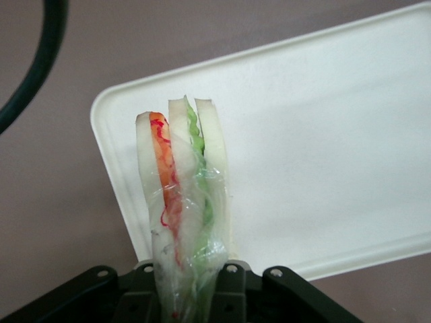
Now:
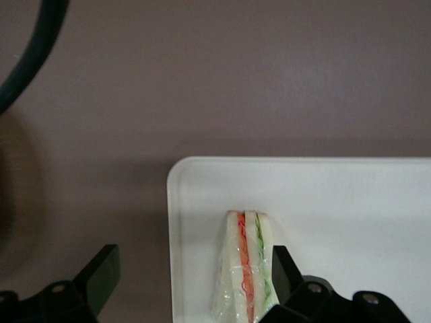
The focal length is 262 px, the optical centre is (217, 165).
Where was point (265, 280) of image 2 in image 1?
[217, 189]
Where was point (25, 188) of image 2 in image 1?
out of view
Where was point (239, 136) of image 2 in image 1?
[156, 54]
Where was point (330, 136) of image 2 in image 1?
[250, 29]
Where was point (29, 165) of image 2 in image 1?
out of view
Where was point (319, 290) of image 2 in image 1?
on the gripper
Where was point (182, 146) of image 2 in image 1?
[98, 82]
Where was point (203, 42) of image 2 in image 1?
out of view
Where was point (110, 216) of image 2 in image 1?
[44, 184]
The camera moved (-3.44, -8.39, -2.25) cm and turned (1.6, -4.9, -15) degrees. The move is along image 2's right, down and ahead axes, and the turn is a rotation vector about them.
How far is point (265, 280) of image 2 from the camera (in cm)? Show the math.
In image 1: (217, 189)
Lens distortion: small
Without the rotation = (217, 189) rotated by (-1.6, 4.9, 15) degrees = (232, 198)
Parallax in y = 198 - 280 = -82 px
Pixels from centre = 198 - 165 = 33 px
Depth = (focal length * move down - pixels from centre * move ahead) / parallax = (262 * (-8.39) - 33 * (-2.25)) / (-82) = (-2198.18 - (-74.25)) / (-82) = -2123.93 / (-82) = 25.9 cm
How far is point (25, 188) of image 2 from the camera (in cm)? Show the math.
In image 1: out of view, so can't triangulate
Estimated depth ≈ 34.2 cm
